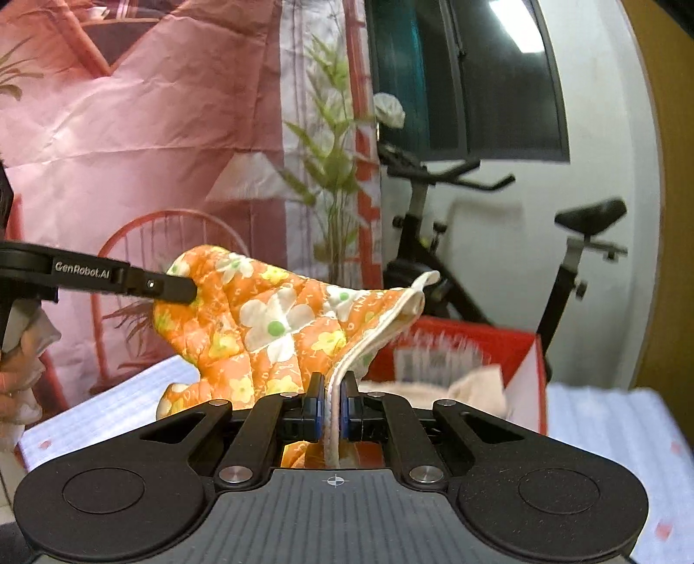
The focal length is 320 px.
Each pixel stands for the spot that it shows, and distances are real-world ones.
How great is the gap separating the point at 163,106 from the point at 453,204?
1.155 m

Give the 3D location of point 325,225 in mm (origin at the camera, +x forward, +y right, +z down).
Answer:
(937, -21, -232)

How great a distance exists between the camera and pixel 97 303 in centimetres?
54.5

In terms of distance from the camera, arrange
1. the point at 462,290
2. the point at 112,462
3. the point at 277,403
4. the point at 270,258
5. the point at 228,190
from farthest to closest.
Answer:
1. the point at 462,290
2. the point at 270,258
3. the point at 228,190
4. the point at 277,403
5. the point at 112,462

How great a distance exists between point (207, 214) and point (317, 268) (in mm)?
376

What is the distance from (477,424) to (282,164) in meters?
0.842

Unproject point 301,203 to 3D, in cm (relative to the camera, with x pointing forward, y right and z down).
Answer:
(86.4, -8.5, -27.7)

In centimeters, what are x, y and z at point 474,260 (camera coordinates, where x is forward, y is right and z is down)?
(125.1, 59.4, -18.2)

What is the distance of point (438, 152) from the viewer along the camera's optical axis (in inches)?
54.91

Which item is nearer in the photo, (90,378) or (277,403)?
(277,403)

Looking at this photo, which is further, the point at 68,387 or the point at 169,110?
the point at 169,110

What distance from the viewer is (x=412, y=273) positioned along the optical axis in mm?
1158

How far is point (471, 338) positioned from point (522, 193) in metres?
0.969

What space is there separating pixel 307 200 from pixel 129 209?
1.585 ft

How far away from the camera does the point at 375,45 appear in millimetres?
1483

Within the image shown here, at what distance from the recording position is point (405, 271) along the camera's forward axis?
3.856 feet

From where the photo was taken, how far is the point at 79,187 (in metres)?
0.469

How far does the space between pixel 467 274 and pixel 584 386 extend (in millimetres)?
704

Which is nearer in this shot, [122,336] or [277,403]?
[277,403]

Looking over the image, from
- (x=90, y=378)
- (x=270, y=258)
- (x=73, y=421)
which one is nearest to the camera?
(x=73, y=421)

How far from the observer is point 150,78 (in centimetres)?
49.9

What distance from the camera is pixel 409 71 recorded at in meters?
1.410

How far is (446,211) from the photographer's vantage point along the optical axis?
1311 millimetres
